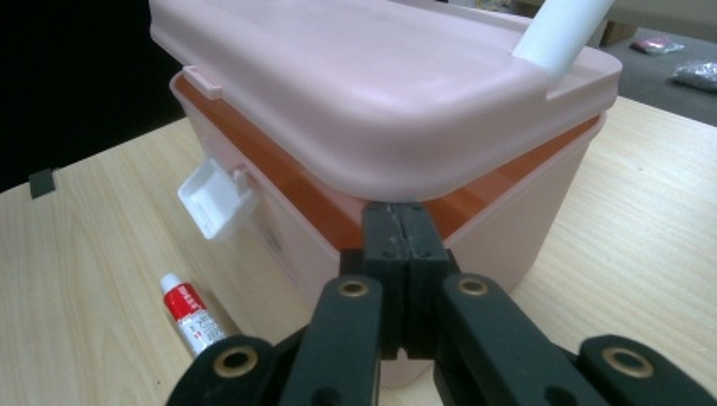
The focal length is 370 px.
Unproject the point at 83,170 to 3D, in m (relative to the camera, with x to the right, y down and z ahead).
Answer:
(-0.289, -0.034, 0.384)

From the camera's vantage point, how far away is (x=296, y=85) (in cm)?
10.0

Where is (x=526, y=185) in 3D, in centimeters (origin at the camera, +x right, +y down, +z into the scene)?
(6.4, -0.7, 13.9)

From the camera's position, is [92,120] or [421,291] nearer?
[421,291]

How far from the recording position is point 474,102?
0.309ft

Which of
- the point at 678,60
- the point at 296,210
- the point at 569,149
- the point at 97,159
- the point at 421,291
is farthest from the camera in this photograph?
the point at 678,60

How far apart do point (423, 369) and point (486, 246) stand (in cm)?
10.4

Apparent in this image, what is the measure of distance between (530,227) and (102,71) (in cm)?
56.6

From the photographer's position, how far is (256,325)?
245mm

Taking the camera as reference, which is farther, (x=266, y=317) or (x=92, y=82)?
(x=92, y=82)

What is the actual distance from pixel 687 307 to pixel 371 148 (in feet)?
0.850

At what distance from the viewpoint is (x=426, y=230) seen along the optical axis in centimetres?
8.3

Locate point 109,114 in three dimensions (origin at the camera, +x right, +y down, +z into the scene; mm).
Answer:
(-356, -127, 522)

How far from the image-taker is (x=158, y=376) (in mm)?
227

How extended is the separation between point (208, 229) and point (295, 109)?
0.308 feet

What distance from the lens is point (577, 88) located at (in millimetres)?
132

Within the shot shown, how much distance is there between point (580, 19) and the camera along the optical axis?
0.103 metres

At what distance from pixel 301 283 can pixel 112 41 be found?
0.478 metres

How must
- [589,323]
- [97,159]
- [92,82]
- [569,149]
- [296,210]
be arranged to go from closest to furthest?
[296,210] < [569,149] < [589,323] < [97,159] < [92,82]

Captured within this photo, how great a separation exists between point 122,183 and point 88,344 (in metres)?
0.172

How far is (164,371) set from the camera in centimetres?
22.9

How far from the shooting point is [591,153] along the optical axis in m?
0.337

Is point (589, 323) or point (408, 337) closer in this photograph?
point (408, 337)
